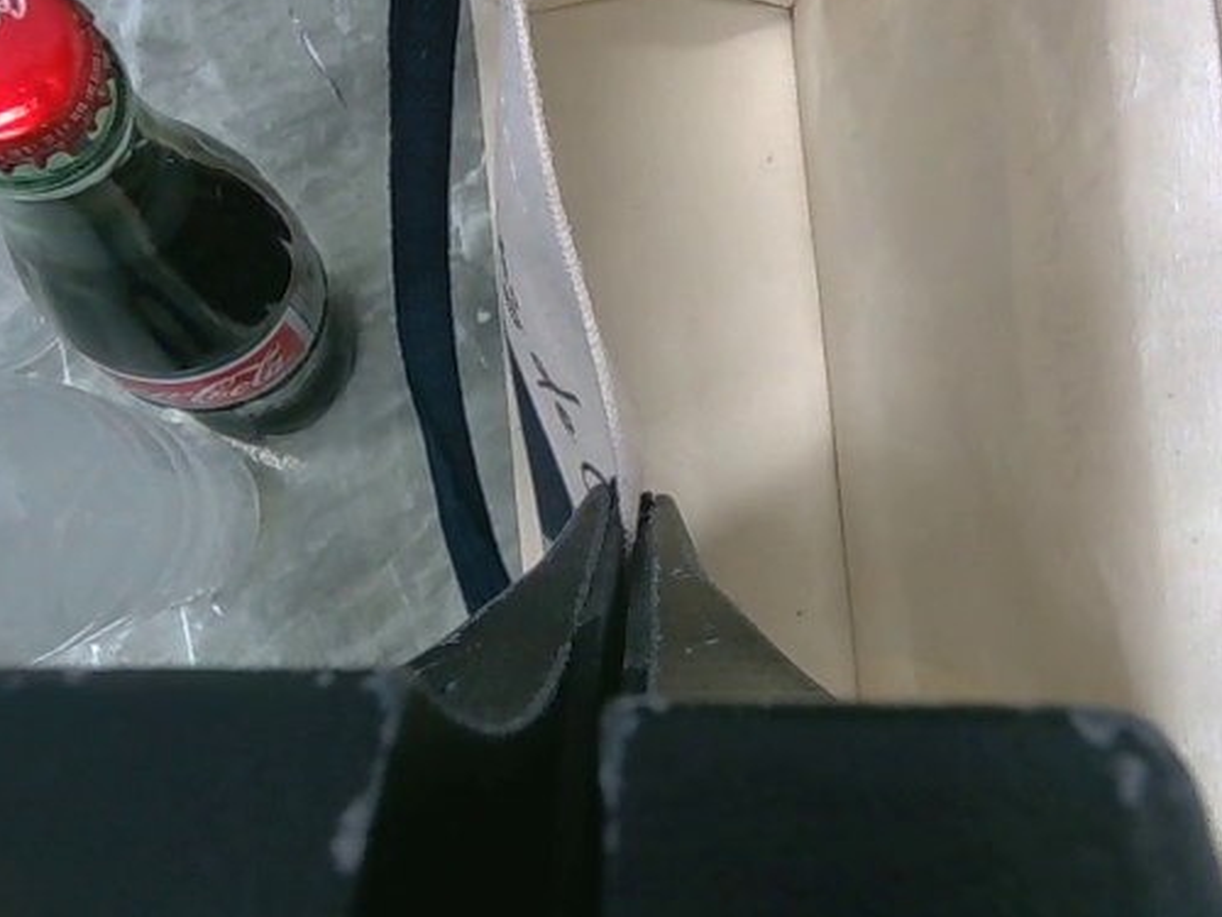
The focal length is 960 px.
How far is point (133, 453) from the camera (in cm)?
20.8
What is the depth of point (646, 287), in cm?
38.7
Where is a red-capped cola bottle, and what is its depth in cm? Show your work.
Location: (155, 245)
Endpoints: (25, 281), (175, 124)
Span in the image = √((175 - 25)² + (281 - 124)²) = 217 px
Physical span ≈ 4.0 cm
Depth = focal length × physical span / span in the image = 960 × 4.0 / 217 = 17.7 cm
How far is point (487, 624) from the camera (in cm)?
9.1
